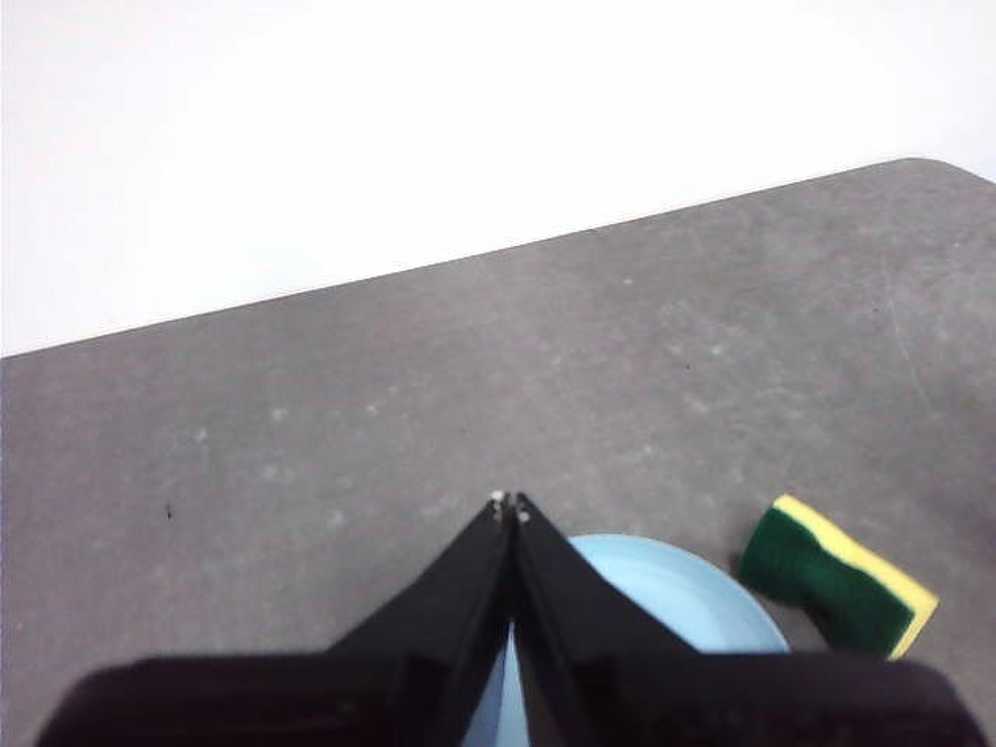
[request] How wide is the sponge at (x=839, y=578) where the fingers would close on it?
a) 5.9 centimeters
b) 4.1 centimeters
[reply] a
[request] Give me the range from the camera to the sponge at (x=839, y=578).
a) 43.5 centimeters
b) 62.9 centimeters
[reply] a
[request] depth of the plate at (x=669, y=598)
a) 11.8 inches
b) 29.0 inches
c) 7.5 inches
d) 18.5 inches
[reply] d
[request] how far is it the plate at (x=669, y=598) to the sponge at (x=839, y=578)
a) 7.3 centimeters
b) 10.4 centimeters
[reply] b
